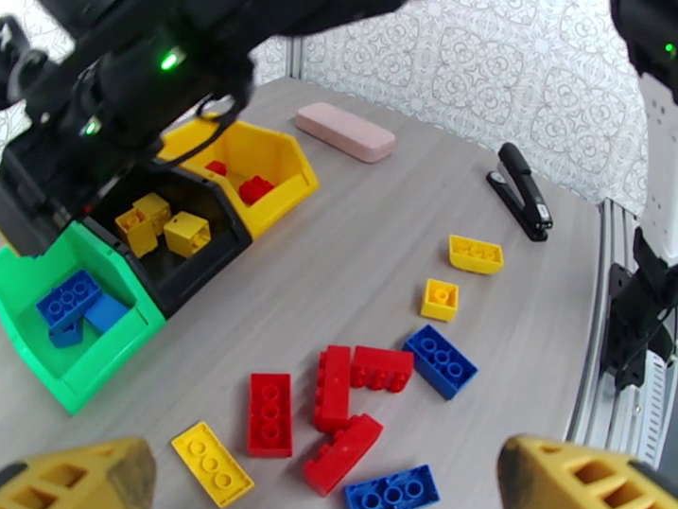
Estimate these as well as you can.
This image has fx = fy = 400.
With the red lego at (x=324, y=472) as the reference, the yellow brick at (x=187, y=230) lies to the left in the picture.
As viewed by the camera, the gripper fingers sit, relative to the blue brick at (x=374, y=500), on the left.
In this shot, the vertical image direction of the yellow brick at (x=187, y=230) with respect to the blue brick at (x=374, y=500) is up.
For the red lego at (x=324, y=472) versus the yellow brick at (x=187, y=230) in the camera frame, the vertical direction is down.
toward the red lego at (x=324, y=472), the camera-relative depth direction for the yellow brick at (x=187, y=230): closer
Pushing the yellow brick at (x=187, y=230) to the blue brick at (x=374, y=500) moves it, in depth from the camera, closer
